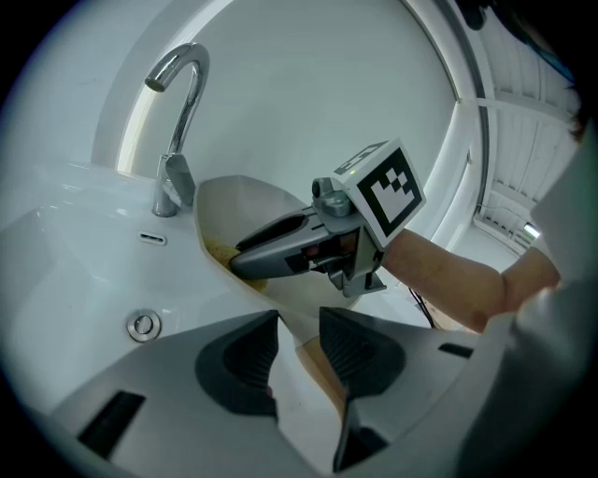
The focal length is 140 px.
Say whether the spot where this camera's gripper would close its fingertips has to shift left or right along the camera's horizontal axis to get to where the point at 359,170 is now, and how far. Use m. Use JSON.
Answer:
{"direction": "right", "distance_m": 0.032}

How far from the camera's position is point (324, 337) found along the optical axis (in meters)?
0.091

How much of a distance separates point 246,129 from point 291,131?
0.141 m

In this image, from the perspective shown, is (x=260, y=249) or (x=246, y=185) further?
(x=246, y=185)

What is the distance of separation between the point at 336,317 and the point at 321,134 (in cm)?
54.7

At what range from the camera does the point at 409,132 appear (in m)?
0.542

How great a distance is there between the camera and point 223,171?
378mm

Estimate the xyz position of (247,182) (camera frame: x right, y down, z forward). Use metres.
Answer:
(-0.108, -0.119, 0.275)

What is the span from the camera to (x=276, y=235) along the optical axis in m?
0.176

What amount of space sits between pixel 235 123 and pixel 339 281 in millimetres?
480

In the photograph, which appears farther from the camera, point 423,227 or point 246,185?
point 423,227

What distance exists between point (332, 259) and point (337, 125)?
543mm

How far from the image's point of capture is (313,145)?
0.438 metres

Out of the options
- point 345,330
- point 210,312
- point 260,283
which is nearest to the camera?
point 345,330

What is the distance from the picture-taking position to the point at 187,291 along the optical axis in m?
0.218

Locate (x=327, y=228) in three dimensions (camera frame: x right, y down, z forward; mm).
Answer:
(22, -8, 107)

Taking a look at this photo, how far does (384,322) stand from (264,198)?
31.9cm

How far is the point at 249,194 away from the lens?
11.38 inches

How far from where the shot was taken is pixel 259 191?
30.5 centimetres

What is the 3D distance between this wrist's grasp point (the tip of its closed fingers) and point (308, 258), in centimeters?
3.8

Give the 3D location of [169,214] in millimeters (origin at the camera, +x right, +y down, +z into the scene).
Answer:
(-246, -47, 212)

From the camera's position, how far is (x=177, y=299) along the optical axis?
0.203 metres

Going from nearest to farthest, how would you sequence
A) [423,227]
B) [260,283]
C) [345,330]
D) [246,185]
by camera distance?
[345,330] → [260,283] → [246,185] → [423,227]

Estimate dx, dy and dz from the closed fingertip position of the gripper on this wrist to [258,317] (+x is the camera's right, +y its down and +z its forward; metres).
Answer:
(-0.034, -0.002, -0.027)

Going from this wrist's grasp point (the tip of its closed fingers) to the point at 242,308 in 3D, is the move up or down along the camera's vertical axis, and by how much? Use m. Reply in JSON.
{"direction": "down", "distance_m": 0.088}

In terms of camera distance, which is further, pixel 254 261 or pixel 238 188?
pixel 238 188

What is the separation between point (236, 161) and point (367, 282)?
0.457 metres
